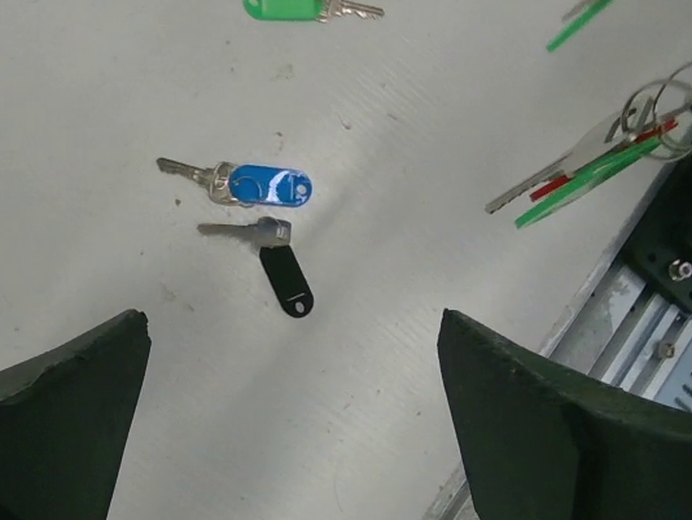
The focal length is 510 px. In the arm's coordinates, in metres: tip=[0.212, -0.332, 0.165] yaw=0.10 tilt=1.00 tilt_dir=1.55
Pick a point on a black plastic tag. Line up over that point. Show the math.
Black plastic tag: pixel (296, 297)
Where the gripper would land: (251, 316)
Gap right in the image ~ 0.025 m
Gap up in the image ~ 0.012 m
Image right, in the arm's axes = (cos(yaw), sin(yaw)) = (cos(0.10), sin(0.10)) = (0.995, 0.100)
Image up, in the arm's axes = (-sin(yaw), cos(yaw)) = (-0.100, 0.995)
Move = gap right * image right + gap up * image up = 0.025 * (0.995, 0.100) + 0.012 * (-0.100, 0.995) = (0.024, 0.014) m
Target = tip + move = (0.212, -0.332) + (0.024, 0.014) = (0.236, -0.318) m
Length of the move = sqrt(0.024**2 + 0.014**2) = 0.028 m
Lined up before the move (within 0.02 m)? 0.028 >= 0.02, so no
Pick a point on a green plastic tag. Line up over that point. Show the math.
Green plastic tag: pixel (270, 0)
Where the gripper would land: (251, 316)
Gap right in the image ~ 0.008 m
Gap up in the image ~ 0.190 m
Image right, in the arm's axes = (cos(yaw), sin(yaw)) = (cos(0.10), sin(0.10)) = (0.995, 0.100)
Image up, in the arm's axes = (-sin(yaw), cos(yaw)) = (-0.100, 0.995)
Move = gap right * image right + gap up * image up = 0.008 * (0.995, 0.100) + 0.190 * (-0.100, 0.995) = (-0.011, 0.190) m
Target = tip + move = (0.212, -0.332) + (-0.011, 0.190) = (0.201, -0.142) m
Length of the move = sqrt((-0.011)**2 + 0.190**2) = 0.190 m
Lined up before the move (within 0.02 m)? 0.190 >= 0.02, so no
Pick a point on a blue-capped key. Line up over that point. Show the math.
Blue-capped key: pixel (246, 184)
Where the gripper would land: (251, 316)
Gap right in the image ~ -0.004 m
Gap up in the image ~ 0.077 m
Image right, in the arm's axes = (cos(yaw), sin(yaw)) = (cos(0.10), sin(0.10)) = (0.995, 0.100)
Image up, in the arm's axes = (-sin(yaw), cos(yaw)) = (-0.100, 0.995)
Move = gap right * image right + gap up * image up = -0.004 * (0.995, 0.100) + 0.077 * (-0.100, 0.995) = (-0.012, 0.076) m
Target = tip + move = (0.212, -0.332) + (-0.012, 0.076) = (0.200, -0.256) m
Length of the move = sqrt((-0.012)**2 + 0.076**2) = 0.077 m
Lined up before the move (within 0.02 m)? 0.077 >= 0.02, so no
